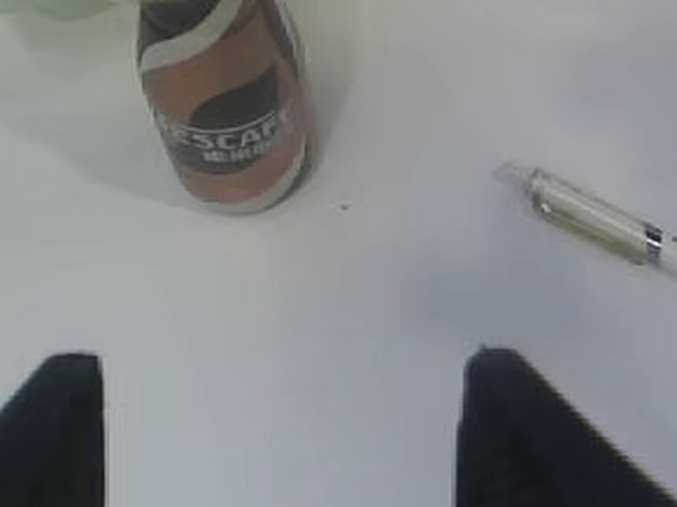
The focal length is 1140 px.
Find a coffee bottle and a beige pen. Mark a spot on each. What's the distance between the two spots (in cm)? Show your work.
Coffee bottle: at (217, 40), depth ≈ 35.5 cm
Beige pen: at (573, 210), depth ≈ 41.8 cm
Gap in the image plane ≈ 14.0 cm
Depth gap = 41.8 - 35.5 = 6.3 cm
Straight-line distance = sqrt(gap in the image plane^2 + depth gap^2) = sqrt(14.0^2 + 6.3^2) = 15.4 cm
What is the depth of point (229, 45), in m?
0.358
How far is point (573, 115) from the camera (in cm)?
44.8
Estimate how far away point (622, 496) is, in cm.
8.8
